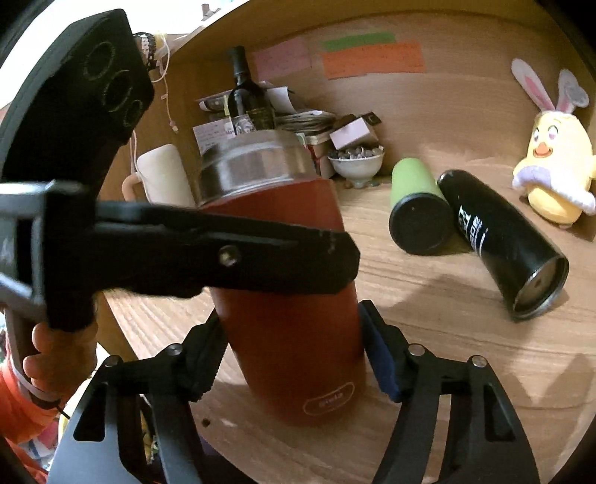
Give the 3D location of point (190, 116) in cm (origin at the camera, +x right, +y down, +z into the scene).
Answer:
(-23.3, -29.7, 42.5)

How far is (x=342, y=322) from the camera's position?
0.283 feet

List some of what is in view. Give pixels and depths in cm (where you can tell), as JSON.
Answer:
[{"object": "red cup", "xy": [291, 298]}, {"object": "wooden table", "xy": [497, 344]}, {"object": "white mug", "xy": [160, 179], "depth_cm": 33.3}, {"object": "wine bottle", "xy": [244, 89], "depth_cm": 31.6}]

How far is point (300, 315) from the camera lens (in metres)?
0.079

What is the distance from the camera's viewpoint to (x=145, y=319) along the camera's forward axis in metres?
0.200

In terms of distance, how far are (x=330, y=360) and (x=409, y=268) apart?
0.488ft

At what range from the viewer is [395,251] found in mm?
221

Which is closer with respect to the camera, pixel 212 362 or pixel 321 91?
pixel 212 362

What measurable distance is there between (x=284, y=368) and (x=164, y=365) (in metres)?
0.046

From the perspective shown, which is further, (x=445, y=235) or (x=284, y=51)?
(x=284, y=51)

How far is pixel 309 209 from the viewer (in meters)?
0.077

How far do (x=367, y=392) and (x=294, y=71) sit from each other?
0.574 metres

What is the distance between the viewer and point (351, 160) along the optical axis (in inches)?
14.37

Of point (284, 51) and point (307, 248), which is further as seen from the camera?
point (284, 51)

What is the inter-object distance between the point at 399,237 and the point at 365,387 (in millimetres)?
143

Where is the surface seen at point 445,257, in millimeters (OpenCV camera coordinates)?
(153, 11, 194)

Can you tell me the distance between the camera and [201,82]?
415 mm

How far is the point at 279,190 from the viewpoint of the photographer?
73 millimetres
